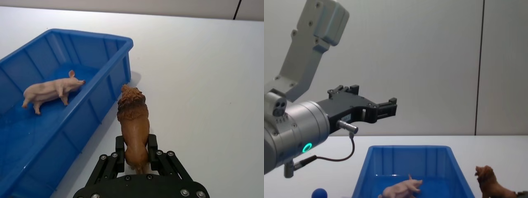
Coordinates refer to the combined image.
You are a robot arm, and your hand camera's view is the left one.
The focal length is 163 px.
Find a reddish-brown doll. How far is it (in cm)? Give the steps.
Location: (133, 119)
Endpoints: (121, 130), (149, 128)
Size in the image = sqrt((149 - 121)^2 + (130 - 128)^2) = 28 px
Real size ≈ 2.9 cm
Depth = focal length * real size / size in the image = 163 * 2.9 / 28 = 16.9 cm
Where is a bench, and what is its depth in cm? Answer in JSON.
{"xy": [198, 75], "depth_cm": 28.7}
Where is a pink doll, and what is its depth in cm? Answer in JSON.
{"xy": [51, 89], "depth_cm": 25.3}
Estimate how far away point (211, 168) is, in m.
0.181
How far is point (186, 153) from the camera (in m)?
0.195
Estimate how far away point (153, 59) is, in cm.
33.0
